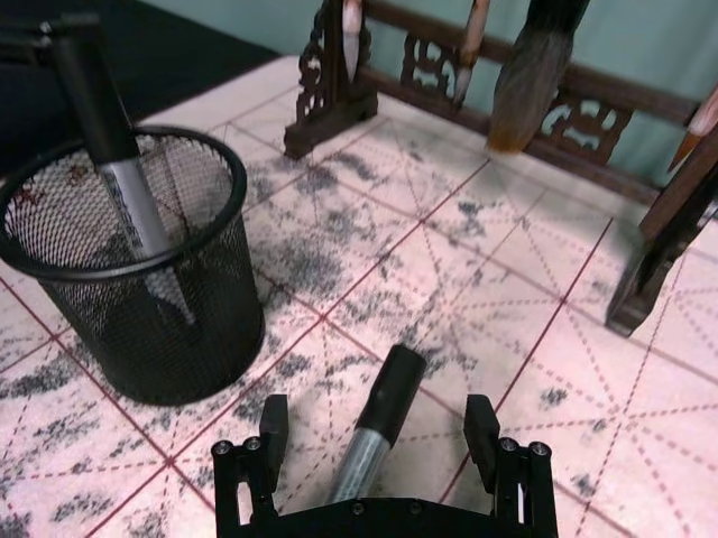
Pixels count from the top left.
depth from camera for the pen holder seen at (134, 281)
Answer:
About 0.145 m.
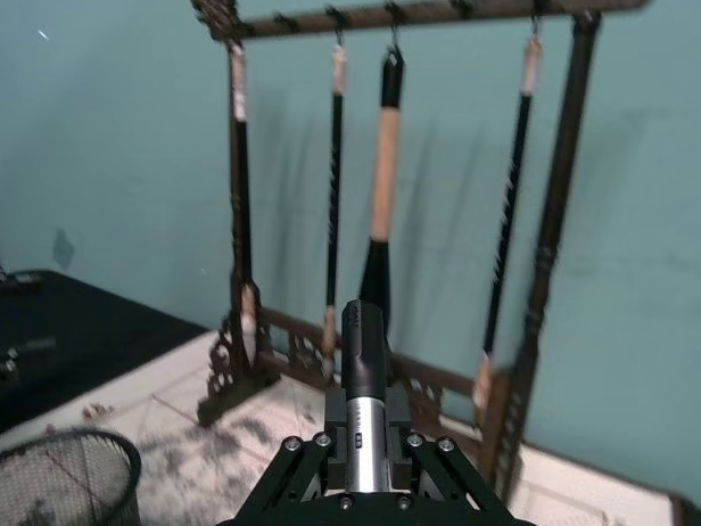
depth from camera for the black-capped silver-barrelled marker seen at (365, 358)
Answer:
About 0.163 m.
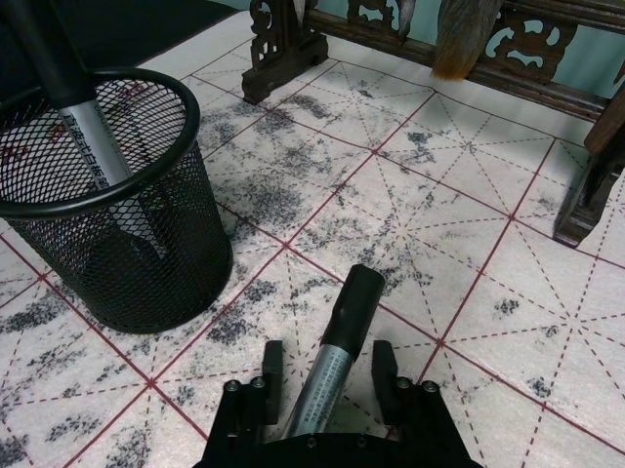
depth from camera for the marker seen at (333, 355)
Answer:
About 0.168 m.
